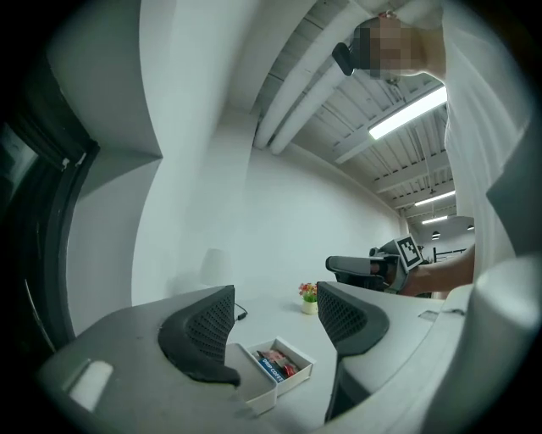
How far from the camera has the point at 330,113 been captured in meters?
1.330

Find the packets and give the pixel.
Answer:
(276, 363)

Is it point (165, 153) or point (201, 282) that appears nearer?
point (165, 153)

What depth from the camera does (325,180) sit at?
1831mm

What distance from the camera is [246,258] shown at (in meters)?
1.110

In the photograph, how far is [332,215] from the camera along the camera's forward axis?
1.717 metres

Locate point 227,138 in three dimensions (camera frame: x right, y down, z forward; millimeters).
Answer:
(-442, -768, 1077)

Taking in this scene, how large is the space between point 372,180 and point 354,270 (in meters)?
3.470

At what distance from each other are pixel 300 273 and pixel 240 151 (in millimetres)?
1389

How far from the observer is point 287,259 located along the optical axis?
1.278 metres

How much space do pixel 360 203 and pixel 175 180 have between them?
2.691 metres

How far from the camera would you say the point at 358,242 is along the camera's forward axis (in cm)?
189.1

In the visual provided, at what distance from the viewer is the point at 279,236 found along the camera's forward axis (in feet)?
4.282

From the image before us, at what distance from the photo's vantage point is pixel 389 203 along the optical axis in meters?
2.960

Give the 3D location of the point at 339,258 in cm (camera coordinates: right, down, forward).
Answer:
(11.6, 7.0, 20.6)

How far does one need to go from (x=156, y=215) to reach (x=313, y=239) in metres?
1.463

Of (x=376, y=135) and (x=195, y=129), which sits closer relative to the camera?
(x=195, y=129)

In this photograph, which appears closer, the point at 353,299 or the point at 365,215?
the point at 353,299
